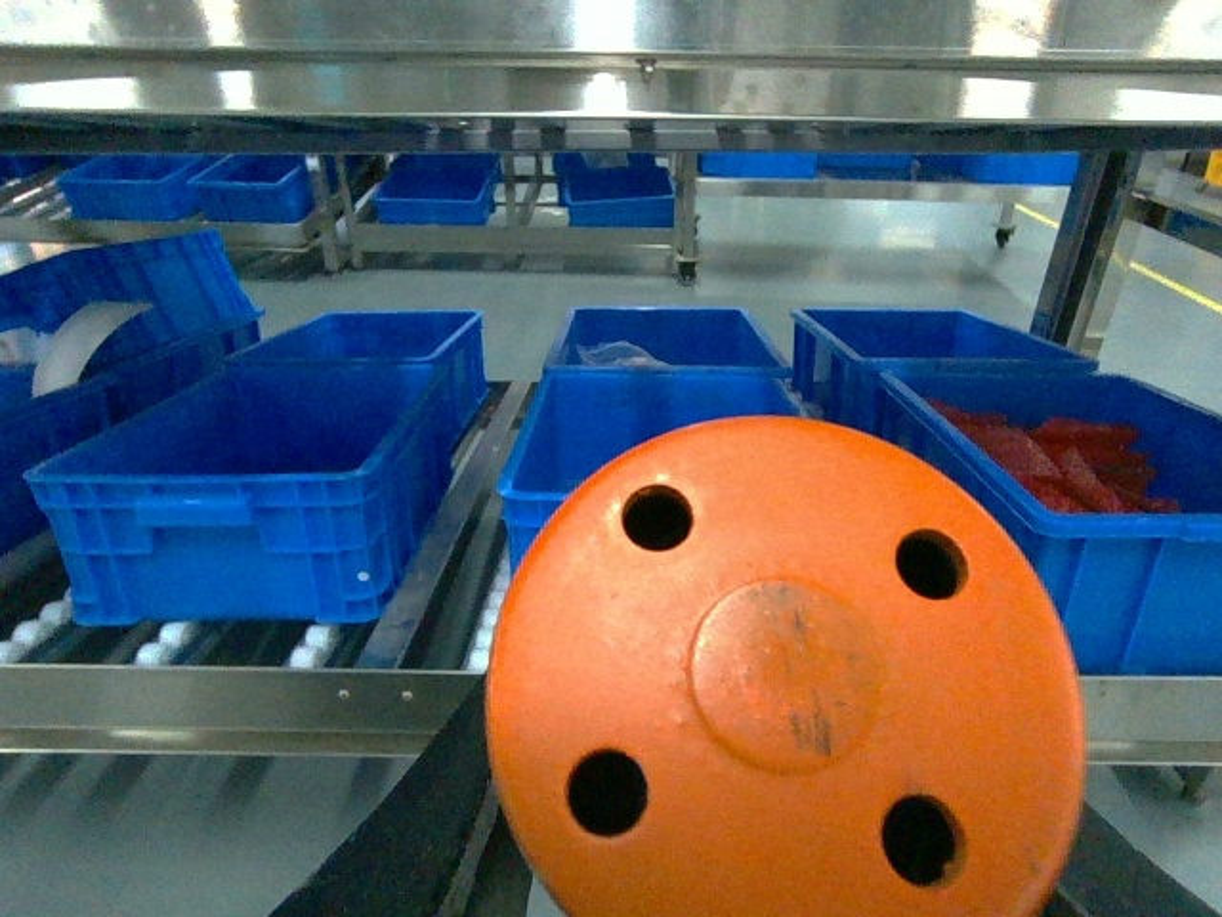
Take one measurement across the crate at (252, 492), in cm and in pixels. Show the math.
Physical size: about 43.4 cm
Opposite edges: (35, 495), (444, 491)
Size in pixels = sqrt((444 - 35)^2 + (495 - 491)^2) = 409 px
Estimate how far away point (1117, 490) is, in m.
0.914
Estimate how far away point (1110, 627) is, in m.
0.685
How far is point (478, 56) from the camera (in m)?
0.424
